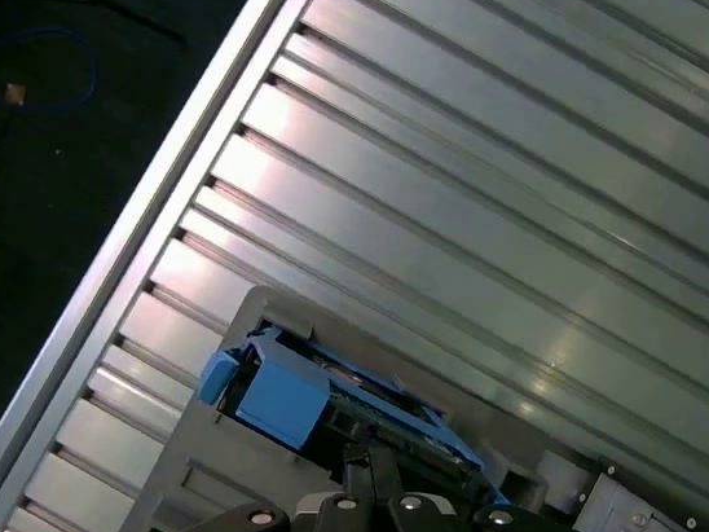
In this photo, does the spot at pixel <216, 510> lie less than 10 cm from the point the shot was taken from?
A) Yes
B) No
B
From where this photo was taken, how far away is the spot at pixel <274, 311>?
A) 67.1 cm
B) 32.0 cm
B
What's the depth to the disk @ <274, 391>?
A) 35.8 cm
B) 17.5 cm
B
